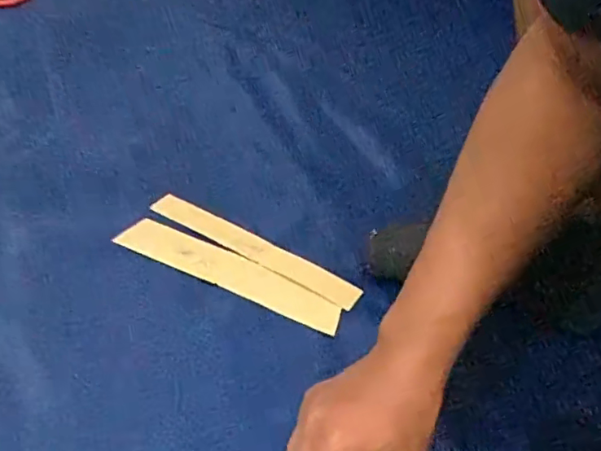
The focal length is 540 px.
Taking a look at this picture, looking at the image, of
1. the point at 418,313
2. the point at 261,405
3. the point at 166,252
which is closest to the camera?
the point at 418,313

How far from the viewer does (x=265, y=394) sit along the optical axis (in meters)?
0.494

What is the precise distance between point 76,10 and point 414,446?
1058 mm

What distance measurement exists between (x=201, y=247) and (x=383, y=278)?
18.9 centimetres

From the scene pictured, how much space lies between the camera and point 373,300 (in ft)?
1.759

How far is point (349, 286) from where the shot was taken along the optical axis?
0.534 meters

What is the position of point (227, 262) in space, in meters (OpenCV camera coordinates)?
(-0.073, 0.037, 0.547)

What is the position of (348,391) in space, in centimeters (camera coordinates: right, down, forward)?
(3.0, 10.6, 34.5)

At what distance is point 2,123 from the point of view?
3.217 ft

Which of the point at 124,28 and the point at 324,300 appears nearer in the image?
the point at 324,300

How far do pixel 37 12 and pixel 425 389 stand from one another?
3.437 feet

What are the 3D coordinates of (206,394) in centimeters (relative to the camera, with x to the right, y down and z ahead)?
(-8.6, 15.4, 49.6)

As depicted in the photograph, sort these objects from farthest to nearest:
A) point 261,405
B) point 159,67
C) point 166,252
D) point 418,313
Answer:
point 159,67 → point 166,252 → point 261,405 → point 418,313

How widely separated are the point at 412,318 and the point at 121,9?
0.960 meters

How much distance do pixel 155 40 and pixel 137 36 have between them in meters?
0.036

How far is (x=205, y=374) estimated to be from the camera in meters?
0.498

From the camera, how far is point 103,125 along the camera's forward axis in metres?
1.099

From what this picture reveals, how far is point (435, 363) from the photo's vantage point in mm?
340

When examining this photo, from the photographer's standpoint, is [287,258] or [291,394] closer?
[291,394]

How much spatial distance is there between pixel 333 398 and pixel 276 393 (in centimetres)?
16.0

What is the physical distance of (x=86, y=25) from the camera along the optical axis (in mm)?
1066

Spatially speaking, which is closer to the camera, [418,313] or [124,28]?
[418,313]

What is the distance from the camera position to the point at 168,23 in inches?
41.81
